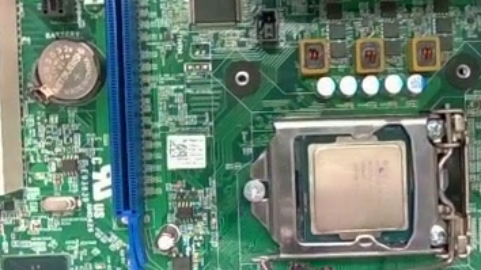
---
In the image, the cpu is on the right.
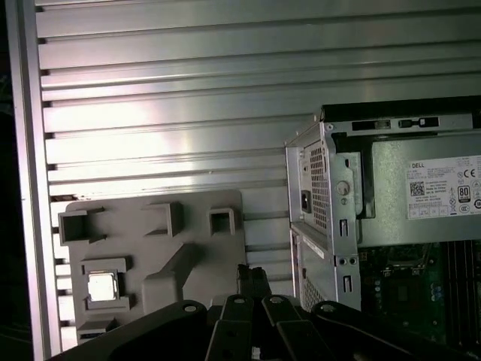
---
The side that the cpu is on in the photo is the left.
